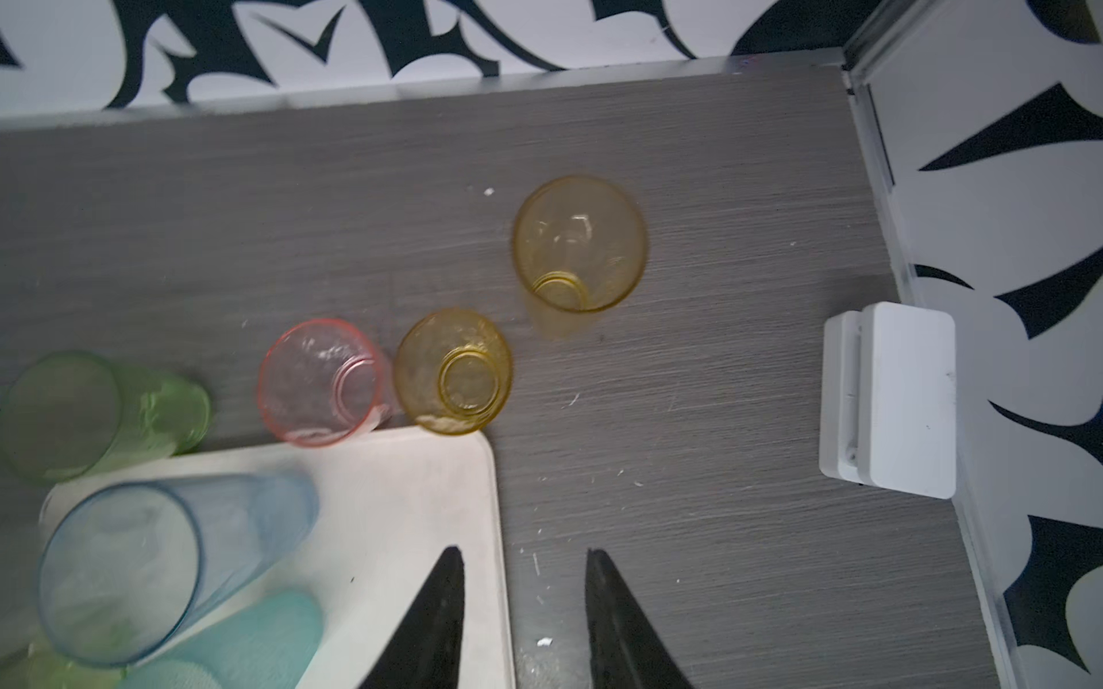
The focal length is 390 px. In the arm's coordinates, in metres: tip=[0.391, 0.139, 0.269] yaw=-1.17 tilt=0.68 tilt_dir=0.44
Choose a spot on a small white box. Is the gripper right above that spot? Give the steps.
Small white box: pixel (889, 399)
Where the gripper would land: (545, 472)
Error right in the picture ~ 0.279 m
Error up in the picture ~ 0.060 m
Picture right, in the arm's axes = (cos(yaw), sin(yaw)) = (cos(-1.17), sin(-1.17)) = (0.390, -0.921)
Picture up, in the arm's axes = (-sin(yaw), cos(yaw)) = (0.921, 0.390)
Move = error right * picture right + error up * picture up = 0.279 * (0.390, -0.921) + 0.060 * (0.921, 0.390) = (0.164, -0.234) m
Goal = tip + move = (0.391, 0.139) + (0.164, -0.234) = (0.555, -0.095) m
Distance to move = sqrt(0.164**2 + (-0.234)**2) = 0.286 m
Lined up (within 0.02 m)? 0.286 >= 0.02, so no
